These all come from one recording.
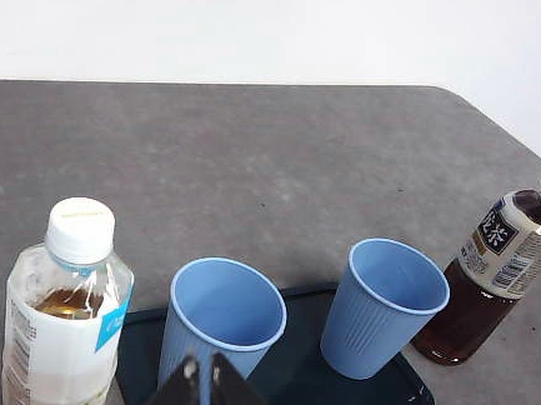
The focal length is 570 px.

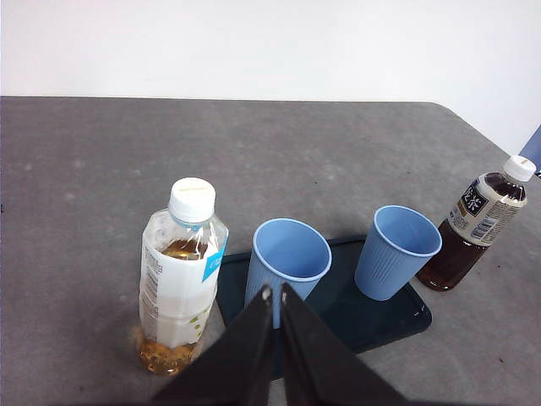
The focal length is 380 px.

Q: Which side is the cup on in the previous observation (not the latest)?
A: Right
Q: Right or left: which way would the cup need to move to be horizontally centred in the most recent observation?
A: Left
